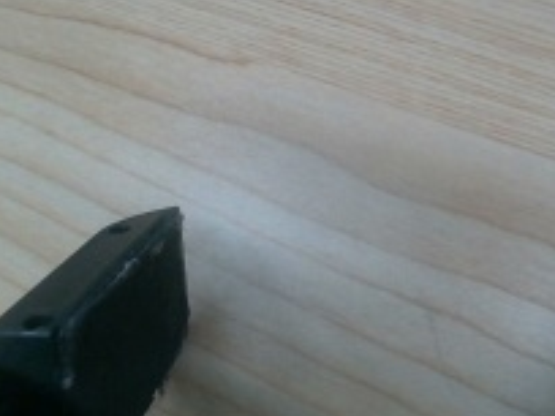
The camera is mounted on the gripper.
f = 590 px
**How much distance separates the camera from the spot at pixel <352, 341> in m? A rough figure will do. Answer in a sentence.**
I'd estimate 0.10 m.

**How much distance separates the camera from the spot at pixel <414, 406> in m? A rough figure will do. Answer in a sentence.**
I'd estimate 0.09 m.

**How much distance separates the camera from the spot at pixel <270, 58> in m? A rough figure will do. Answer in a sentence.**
I'd estimate 0.13 m.

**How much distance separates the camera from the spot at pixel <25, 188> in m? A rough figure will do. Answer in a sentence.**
I'd estimate 0.12 m.

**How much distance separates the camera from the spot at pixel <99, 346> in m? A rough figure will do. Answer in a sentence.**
I'd estimate 0.07 m.

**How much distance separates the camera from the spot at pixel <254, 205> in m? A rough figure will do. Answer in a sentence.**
I'd estimate 0.11 m.

